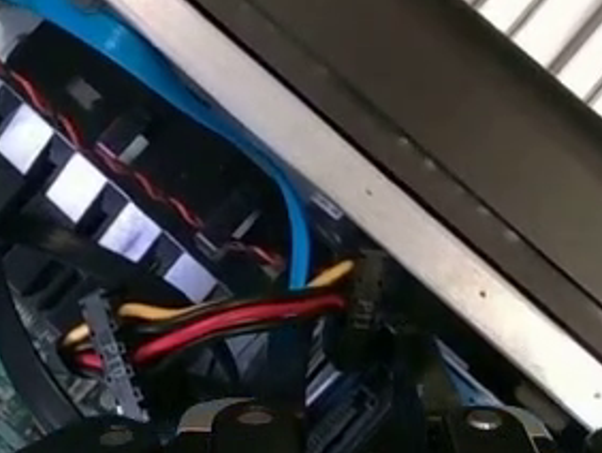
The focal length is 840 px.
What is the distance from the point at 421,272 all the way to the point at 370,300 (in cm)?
1.1

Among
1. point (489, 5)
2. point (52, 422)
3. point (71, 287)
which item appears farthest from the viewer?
point (489, 5)

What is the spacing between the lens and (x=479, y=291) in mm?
161

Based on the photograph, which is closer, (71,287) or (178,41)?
(178,41)

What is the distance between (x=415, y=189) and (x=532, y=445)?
0.206 ft

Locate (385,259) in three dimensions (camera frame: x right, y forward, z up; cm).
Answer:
(1.6, 16.3, -0.6)

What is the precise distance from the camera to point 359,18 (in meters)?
0.158

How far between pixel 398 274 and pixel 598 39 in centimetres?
21.5

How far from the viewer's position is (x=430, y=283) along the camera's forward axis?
0.528ft

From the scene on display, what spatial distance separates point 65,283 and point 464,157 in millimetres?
131

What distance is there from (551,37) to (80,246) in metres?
0.224

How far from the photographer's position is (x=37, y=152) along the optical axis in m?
0.236

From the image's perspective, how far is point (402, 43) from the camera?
0.519 feet

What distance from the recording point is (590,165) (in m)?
0.159

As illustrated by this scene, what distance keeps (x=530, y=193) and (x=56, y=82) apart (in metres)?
0.138

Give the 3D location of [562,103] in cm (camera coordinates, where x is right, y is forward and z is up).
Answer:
(5.0, 16.1, 2.4)

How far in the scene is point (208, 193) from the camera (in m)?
0.229

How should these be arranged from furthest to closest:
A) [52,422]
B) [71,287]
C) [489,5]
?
1. [489,5]
2. [71,287]
3. [52,422]

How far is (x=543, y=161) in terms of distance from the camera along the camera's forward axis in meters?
0.158

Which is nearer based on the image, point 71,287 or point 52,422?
point 52,422

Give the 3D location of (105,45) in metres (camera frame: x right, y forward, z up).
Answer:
(-0.040, 0.168, 0.037)

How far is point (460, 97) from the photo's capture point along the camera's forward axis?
15.8 cm
